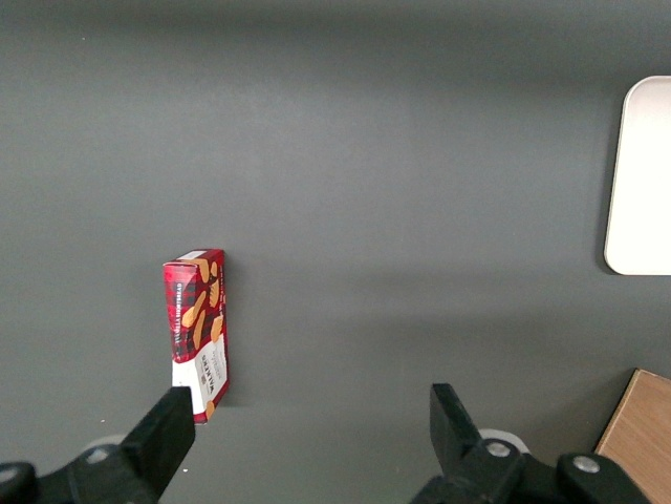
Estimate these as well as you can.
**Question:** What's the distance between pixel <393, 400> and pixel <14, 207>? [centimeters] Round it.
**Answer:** 57 cm

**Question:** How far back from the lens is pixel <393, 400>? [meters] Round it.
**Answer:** 0.58 m

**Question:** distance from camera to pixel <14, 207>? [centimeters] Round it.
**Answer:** 53 cm

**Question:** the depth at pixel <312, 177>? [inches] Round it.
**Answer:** 21 in

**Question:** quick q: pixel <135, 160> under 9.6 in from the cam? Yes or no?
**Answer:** no

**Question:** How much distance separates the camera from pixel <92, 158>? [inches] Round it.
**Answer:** 21 in

